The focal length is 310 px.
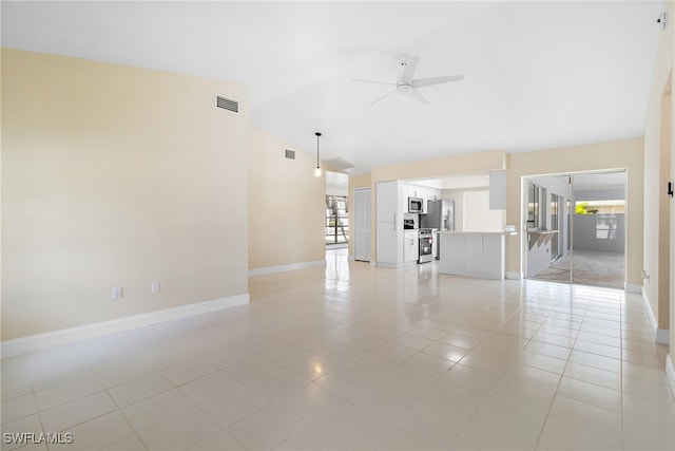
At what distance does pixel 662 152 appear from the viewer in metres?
3.00

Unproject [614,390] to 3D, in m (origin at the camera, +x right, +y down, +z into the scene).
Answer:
(1.96, 1.17, 2.17)

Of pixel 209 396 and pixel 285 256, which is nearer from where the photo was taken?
pixel 209 396

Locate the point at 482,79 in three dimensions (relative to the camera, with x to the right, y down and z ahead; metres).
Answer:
(1.93, -1.94, 4.08)

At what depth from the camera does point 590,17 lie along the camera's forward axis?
114 inches

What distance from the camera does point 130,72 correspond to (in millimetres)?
3520

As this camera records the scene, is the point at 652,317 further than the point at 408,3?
Yes

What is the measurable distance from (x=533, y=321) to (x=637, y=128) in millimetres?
3733

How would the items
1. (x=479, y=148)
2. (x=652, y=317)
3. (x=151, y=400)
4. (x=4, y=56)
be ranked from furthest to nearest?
(x=479, y=148) → (x=652, y=317) → (x=4, y=56) → (x=151, y=400)

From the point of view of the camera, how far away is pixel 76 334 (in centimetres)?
317

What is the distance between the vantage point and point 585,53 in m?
3.35

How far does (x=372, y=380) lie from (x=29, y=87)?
412 cm

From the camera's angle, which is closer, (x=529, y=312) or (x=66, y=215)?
(x=66, y=215)

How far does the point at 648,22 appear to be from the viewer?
287 cm

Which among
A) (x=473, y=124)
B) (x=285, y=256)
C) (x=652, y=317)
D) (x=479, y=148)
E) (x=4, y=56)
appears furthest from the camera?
(x=285, y=256)

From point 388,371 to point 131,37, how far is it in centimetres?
394

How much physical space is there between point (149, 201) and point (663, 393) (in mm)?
4990

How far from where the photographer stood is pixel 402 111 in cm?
530

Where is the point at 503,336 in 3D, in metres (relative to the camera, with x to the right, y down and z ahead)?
(1.74, 1.16, 3.21)

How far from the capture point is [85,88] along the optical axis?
3230 mm

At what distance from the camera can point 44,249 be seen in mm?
3010

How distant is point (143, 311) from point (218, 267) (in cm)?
101

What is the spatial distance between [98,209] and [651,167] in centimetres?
653
